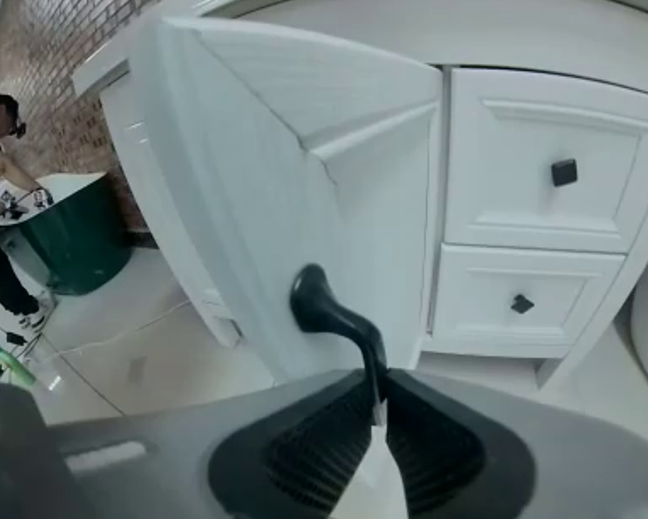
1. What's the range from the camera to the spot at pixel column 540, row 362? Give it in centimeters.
Around 49.8cm.
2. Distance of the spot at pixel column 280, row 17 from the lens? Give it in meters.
Depth: 0.219m.
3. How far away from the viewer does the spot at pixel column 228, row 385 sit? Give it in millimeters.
That's 719mm.
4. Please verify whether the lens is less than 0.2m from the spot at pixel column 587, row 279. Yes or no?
No
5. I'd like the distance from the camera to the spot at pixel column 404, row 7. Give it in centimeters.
The camera is 17.6cm from the spot at pixel column 404, row 7.
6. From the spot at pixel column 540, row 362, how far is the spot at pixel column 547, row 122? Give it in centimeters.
approx 61.6cm
